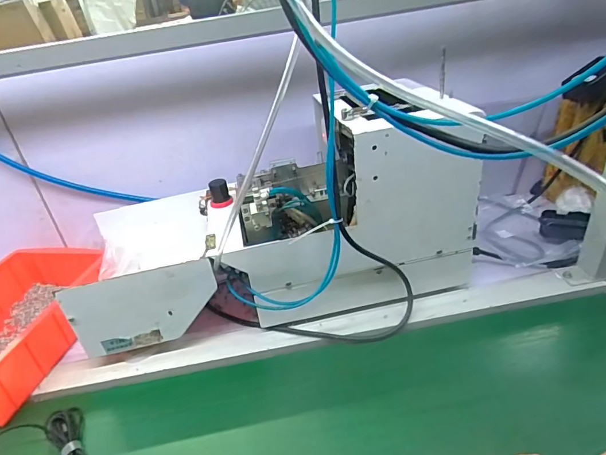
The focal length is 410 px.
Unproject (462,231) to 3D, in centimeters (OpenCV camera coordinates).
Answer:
(22.5, 0.6, 59.7)

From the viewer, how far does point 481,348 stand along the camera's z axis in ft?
1.841

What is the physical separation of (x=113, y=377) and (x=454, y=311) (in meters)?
0.501

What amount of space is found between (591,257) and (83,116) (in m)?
0.851

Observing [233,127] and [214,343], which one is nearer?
[214,343]

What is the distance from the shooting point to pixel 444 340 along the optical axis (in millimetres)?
556

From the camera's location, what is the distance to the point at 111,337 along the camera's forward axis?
55.3cm

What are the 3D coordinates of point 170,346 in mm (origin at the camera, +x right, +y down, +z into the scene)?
(-198, 178, 605)

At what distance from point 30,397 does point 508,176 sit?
95.7 cm

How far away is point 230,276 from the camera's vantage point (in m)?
0.567

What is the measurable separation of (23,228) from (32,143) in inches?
6.99

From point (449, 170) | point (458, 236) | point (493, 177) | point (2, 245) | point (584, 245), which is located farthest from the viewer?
point (493, 177)

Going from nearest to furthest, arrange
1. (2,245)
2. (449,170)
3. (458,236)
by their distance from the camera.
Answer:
(449,170) < (458,236) < (2,245)

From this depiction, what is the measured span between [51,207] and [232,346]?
0.435 meters

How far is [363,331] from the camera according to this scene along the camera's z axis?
0.593m

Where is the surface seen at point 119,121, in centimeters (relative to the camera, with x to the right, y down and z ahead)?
(-31.7, -18.2, 69.6)

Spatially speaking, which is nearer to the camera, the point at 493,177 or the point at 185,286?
the point at 185,286

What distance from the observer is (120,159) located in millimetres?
724

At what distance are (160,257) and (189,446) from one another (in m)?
0.361

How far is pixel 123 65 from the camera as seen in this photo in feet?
2.133

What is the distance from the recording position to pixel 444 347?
554 mm

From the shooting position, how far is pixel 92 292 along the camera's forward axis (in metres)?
0.517

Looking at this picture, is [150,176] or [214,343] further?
[150,176]
